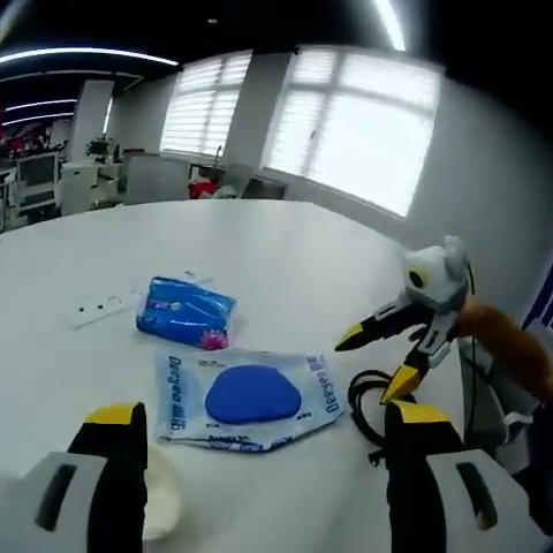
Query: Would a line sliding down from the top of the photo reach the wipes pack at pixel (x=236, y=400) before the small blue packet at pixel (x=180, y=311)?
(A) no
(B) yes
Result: A
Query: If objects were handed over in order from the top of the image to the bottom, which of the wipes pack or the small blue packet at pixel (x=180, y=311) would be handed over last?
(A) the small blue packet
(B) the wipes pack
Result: B
